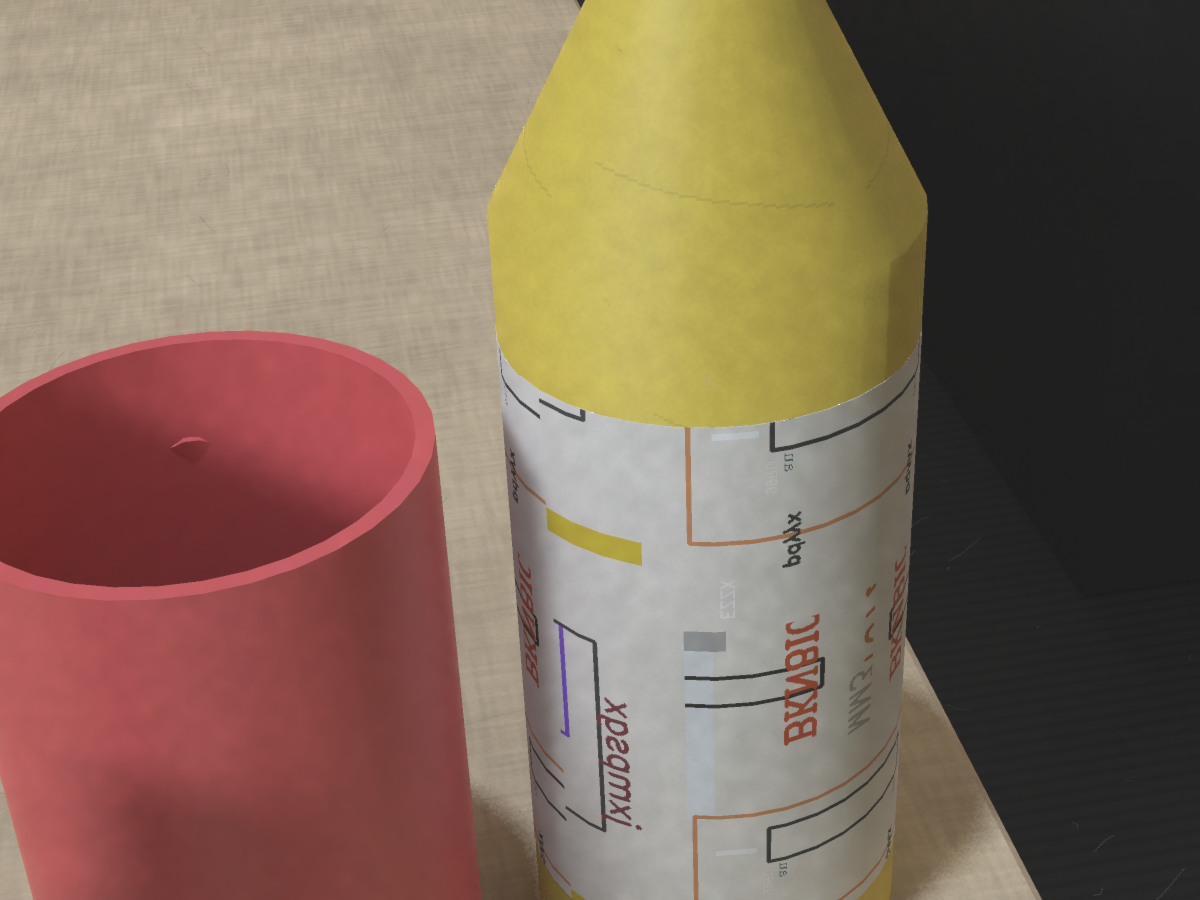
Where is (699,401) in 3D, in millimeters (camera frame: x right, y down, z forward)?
(14, -7, 281)

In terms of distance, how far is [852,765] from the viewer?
328 millimetres

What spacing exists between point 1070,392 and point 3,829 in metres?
1.216

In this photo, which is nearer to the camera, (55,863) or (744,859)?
(55,863)

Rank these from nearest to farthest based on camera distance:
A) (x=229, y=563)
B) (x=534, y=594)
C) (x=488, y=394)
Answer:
(x=534, y=594)
(x=229, y=563)
(x=488, y=394)

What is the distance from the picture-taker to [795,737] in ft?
1.040

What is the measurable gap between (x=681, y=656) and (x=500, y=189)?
77mm

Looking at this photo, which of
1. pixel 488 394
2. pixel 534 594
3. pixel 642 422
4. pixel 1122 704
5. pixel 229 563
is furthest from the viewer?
pixel 1122 704

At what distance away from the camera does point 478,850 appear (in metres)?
0.383

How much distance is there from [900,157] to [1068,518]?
1297 millimetres

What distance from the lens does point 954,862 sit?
14.76 inches

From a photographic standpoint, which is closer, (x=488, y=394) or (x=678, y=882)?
(x=678, y=882)

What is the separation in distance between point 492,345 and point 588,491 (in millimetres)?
262

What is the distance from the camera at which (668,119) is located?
0.271m

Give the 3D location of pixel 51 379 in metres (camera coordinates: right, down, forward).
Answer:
(-0.088, -0.011, 0.315)

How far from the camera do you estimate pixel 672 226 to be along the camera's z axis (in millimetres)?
272

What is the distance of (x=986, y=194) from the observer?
5.356 feet

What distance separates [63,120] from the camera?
70.7 cm

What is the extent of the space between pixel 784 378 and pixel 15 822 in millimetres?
140

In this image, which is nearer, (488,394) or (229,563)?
(229,563)

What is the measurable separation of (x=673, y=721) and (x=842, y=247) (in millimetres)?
84

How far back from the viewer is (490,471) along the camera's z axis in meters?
0.498

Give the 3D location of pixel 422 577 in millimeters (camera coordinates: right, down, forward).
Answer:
(-26, 19, 292)
